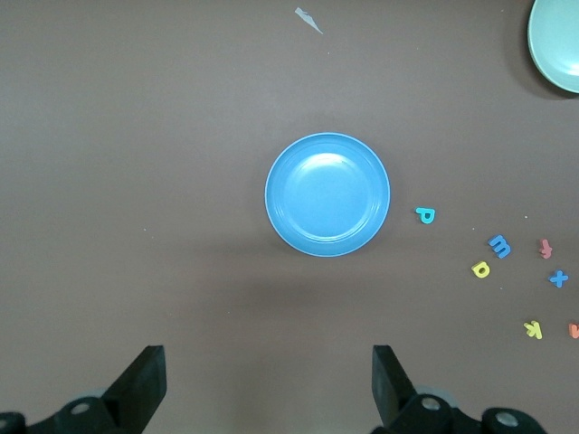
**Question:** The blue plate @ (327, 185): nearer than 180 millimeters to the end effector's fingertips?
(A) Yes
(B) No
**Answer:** B

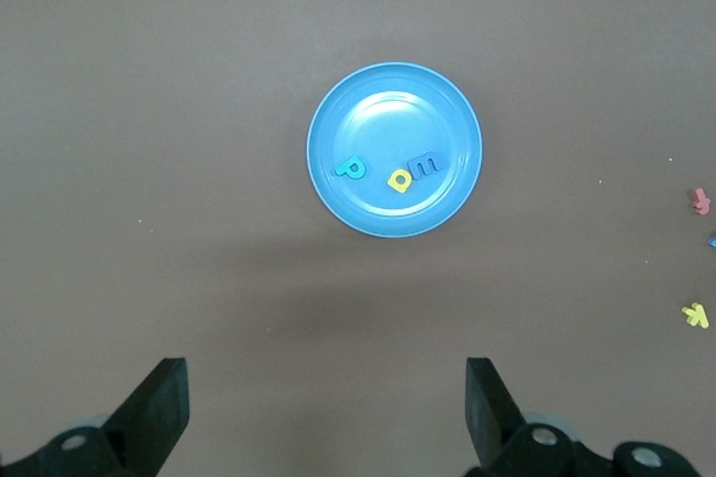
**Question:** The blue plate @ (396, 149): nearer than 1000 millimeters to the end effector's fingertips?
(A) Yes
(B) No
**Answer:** A

